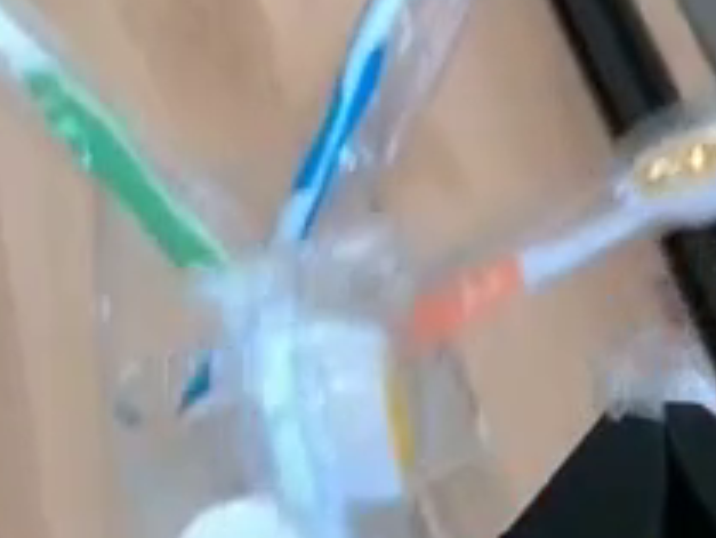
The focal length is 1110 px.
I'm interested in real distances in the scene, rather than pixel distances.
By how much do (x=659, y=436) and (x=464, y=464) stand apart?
210 millimetres

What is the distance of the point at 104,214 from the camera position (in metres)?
0.335

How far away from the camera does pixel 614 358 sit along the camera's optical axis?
313mm

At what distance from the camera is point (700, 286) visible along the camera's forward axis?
31.9 cm

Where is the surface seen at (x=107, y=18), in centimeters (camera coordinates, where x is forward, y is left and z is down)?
(37.0, 7.7, -7.9)

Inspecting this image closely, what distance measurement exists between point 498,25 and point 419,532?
0.577ft

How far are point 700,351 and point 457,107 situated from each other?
0.363 feet

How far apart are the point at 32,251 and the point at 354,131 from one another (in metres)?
0.130

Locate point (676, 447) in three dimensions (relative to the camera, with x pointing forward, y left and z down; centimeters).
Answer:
(9.0, -2.7, 1.5)

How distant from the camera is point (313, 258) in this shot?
0.824 feet

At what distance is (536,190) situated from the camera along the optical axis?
34.3 centimetres

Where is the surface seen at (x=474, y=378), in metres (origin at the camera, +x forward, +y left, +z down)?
(0.311, -0.034, 0.031)

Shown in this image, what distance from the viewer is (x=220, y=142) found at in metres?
0.348

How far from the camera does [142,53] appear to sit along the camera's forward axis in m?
0.363

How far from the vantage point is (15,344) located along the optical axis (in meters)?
0.316

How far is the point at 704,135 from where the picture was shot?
0.560 feet
